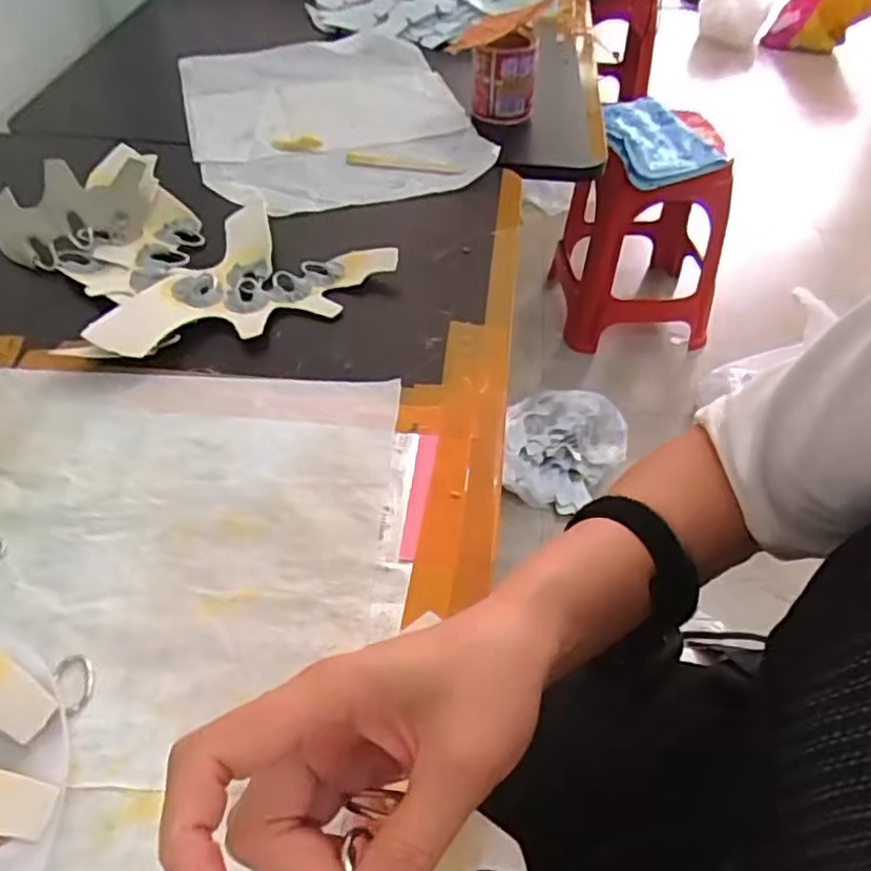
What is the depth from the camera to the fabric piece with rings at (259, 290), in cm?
50.0
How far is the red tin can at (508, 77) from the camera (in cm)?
70.1
